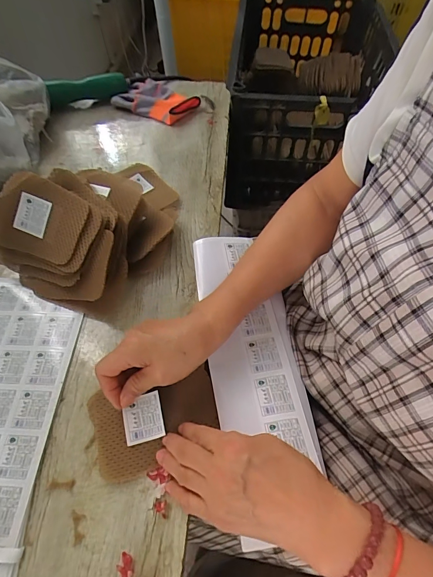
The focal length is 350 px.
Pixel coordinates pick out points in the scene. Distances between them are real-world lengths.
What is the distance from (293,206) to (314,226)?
0.111 feet

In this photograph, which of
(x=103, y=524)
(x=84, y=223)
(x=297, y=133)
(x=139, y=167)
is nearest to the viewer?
(x=103, y=524)

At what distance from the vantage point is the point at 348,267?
0.890 feet

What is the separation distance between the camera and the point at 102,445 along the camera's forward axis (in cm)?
34.5

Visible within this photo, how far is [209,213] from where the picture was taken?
51.5 centimetres

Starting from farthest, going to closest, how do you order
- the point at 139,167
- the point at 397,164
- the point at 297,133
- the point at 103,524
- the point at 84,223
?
the point at 297,133 → the point at 139,167 → the point at 84,223 → the point at 103,524 → the point at 397,164

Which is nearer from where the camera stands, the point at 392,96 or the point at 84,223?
the point at 392,96

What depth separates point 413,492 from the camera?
315 mm

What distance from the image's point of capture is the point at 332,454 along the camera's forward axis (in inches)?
13.45

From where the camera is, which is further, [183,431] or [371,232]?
[183,431]

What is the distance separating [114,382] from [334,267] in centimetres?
23.3

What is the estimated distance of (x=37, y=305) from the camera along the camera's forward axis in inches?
17.24

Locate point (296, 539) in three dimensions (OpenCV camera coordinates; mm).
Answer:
(57, 178, 246)

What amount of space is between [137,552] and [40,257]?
1.094 ft

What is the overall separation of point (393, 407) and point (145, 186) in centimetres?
46.0

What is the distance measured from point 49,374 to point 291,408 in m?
0.264

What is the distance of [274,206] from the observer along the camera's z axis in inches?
33.21

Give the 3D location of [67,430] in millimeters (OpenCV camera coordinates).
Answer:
(-155, 147, 362)

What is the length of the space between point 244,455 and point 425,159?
0.807 ft

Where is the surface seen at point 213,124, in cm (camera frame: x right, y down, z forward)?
(-0.6, -29.4, 62.4)

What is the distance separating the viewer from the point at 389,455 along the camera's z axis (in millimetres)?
313

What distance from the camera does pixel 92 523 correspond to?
1.035 feet

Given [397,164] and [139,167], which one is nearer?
[397,164]
